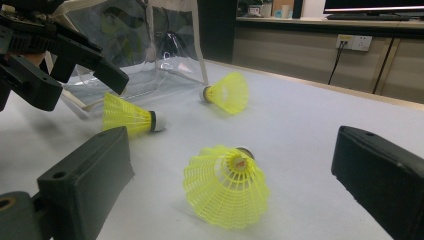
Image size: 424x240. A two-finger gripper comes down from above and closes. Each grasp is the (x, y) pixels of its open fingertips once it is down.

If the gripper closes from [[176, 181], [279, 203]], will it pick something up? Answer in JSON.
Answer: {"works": true}

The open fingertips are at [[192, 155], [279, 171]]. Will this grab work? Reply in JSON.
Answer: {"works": false, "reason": "slips"}

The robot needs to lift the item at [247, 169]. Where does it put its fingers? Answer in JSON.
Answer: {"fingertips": [[179, 177], [279, 196]]}

